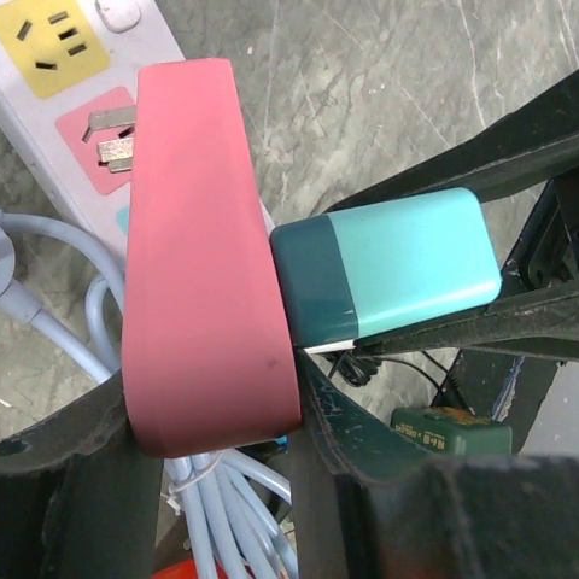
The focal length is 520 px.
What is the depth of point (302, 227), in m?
0.107
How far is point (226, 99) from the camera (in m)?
0.143
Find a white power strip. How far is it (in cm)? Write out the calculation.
Location: (50, 66)
Endpoints: (8, 137), (167, 27)
Span in the image = sqrt((167 - 8)^2 + (137 - 27)^2) = 193 px
Actual span: about 8.0 cm
Distance from the camera = focal length * actual span / span in the image = 520 * 8.0 / 193 = 21.6 cm
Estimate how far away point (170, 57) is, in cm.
22.1
